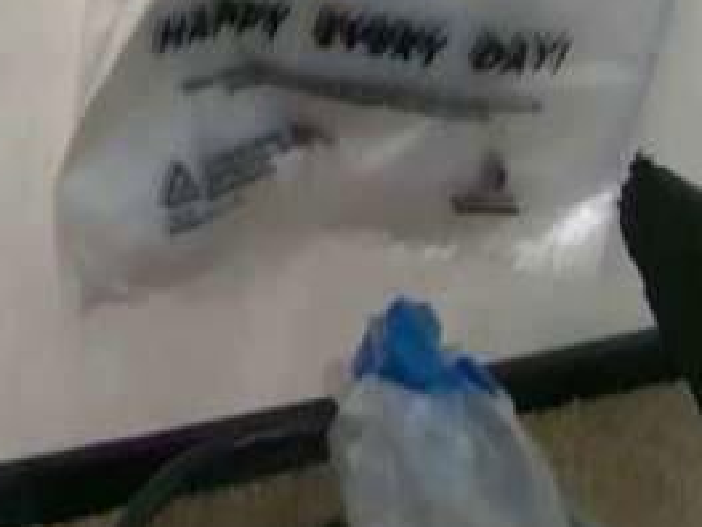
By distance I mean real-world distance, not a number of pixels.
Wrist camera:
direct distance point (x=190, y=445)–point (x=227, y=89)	9.1 inches.
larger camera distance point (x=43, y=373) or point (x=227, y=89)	Point (x=43, y=373).
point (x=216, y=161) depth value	17.6 inches.
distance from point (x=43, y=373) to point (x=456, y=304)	11.5 inches.
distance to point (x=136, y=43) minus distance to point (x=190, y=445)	-8.2 inches.
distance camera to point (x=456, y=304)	25.3 inches.
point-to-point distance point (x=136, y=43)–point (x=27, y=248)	5.0 inches.
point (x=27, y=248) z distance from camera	18.1 inches.
